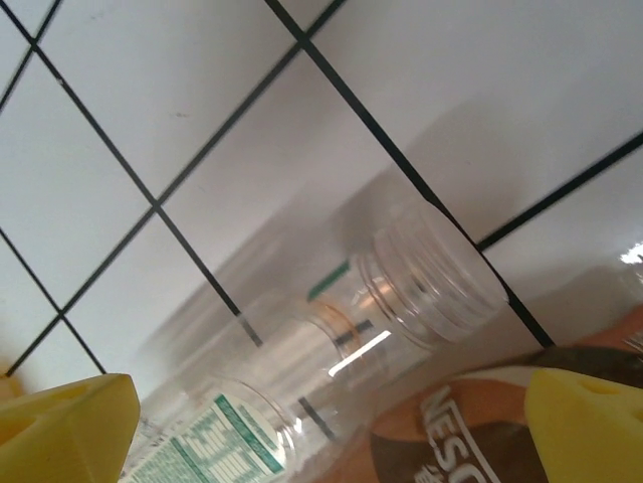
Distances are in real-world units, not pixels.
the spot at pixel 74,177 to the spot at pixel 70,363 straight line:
4.4 in
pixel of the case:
not in the image
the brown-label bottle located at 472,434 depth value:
4.2 in
